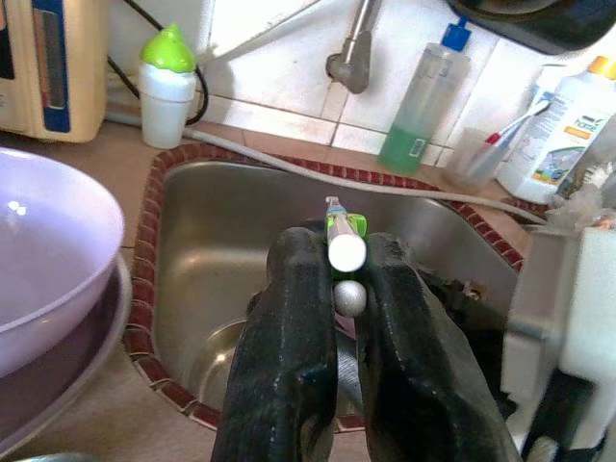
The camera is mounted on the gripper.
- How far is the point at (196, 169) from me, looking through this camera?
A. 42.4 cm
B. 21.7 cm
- A. 42.4 cm
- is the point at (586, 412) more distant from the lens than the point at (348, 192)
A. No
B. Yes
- A. No
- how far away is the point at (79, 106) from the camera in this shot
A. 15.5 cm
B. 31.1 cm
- B. 31.1 cm
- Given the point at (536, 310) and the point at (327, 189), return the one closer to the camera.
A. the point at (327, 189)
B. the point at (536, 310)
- B. the point at (536, 310)
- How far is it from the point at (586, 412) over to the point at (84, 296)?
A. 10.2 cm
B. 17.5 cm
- B. 17.5 cm
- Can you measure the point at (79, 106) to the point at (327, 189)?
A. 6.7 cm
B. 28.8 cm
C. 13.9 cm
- B. 28.8 cm
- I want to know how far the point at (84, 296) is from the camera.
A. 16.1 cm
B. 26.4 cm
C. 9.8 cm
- A. 16.1 cm
